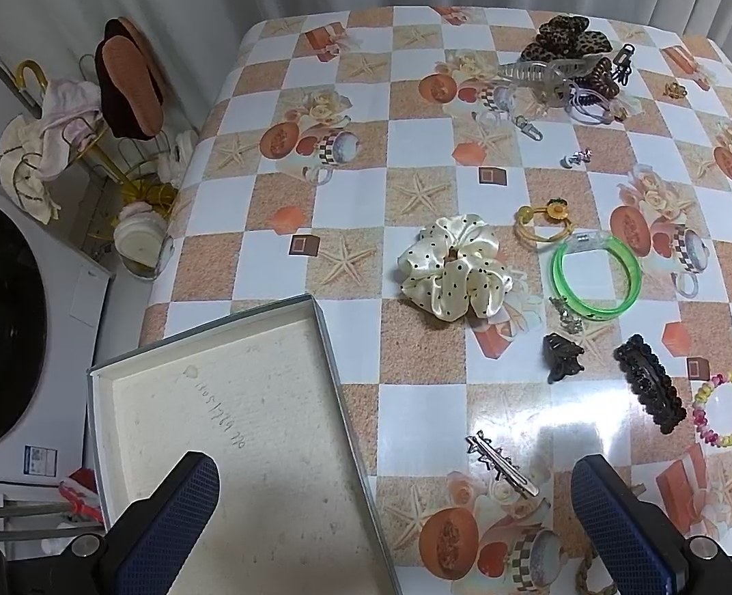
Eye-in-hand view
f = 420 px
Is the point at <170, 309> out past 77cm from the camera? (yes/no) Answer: No.
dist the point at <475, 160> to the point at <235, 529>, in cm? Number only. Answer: 37.2
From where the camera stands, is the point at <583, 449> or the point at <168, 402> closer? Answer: point at <583, 449>
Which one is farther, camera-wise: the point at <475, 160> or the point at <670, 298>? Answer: point at <475, 160>
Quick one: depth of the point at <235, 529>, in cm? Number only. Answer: 26.6
